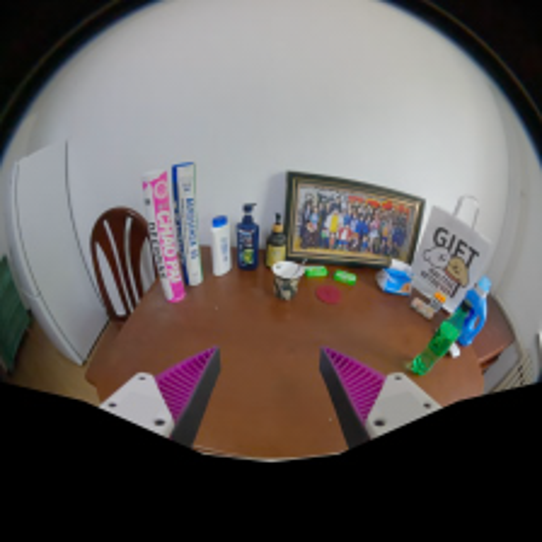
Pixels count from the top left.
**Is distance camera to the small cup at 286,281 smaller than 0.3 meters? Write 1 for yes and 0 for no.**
0

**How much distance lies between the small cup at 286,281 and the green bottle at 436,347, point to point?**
~0.46 meters

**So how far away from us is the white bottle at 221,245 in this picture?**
~0.70 meters

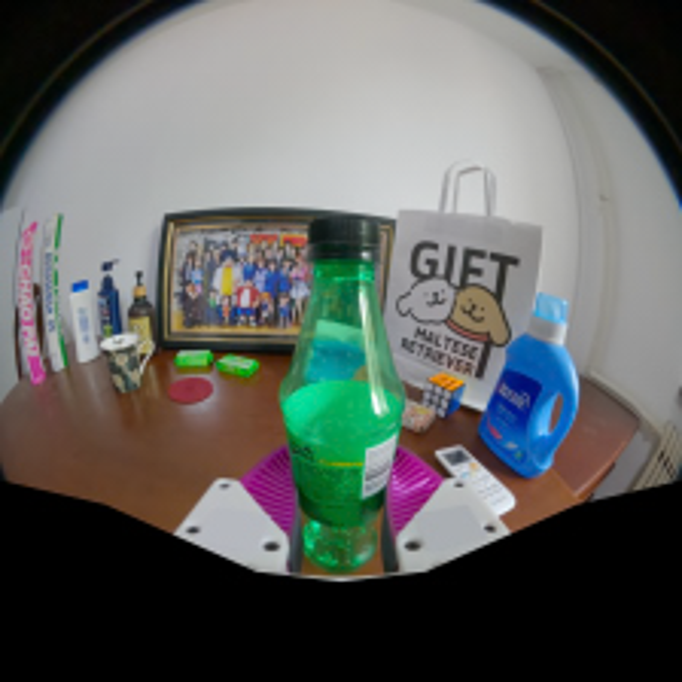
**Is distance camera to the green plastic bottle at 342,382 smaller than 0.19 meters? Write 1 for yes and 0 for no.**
1

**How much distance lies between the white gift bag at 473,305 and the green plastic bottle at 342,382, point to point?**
~0.41 meters

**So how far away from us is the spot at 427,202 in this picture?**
~0.68 meters

